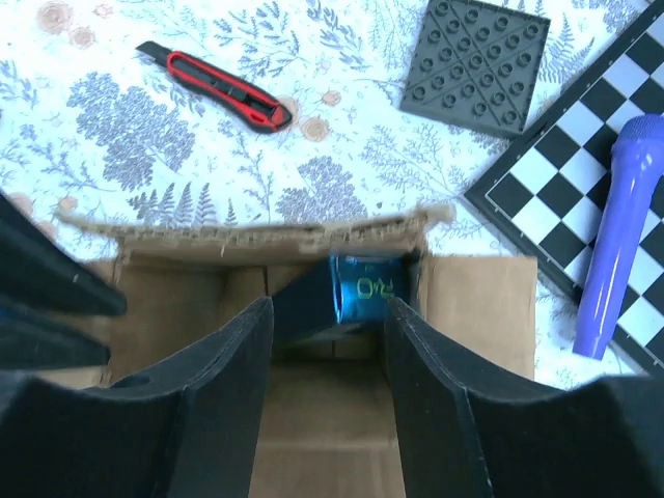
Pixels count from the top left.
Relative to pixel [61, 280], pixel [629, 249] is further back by 18.6 cm.
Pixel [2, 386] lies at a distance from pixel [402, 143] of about 43.2 cm.
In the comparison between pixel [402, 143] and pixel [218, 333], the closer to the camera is pixel [218, 333].
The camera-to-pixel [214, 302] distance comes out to 37.0 cm.
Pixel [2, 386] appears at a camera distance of 3.4 cm.
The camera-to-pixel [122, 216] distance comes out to 42.9 cm.
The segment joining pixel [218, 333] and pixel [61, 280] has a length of 11.9 cm.
